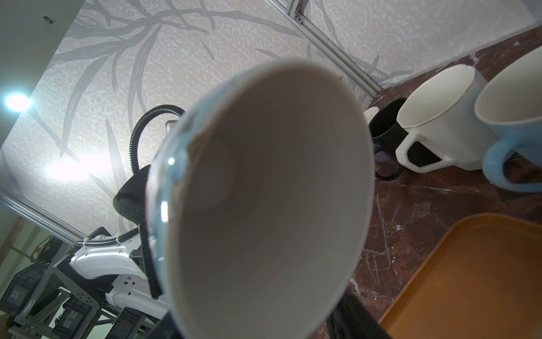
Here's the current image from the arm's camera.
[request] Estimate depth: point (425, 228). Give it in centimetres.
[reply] 26.9 cm or so.
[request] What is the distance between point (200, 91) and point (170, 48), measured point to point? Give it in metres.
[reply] It comes to 0.158 m.
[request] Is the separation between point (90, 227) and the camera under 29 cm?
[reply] no
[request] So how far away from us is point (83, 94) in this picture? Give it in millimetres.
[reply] Roughly 637 mm from the viewpoint.
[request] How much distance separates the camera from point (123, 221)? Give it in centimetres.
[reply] Maybe 69.9 cm.
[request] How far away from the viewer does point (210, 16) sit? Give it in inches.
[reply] Roughly 25.3 in.
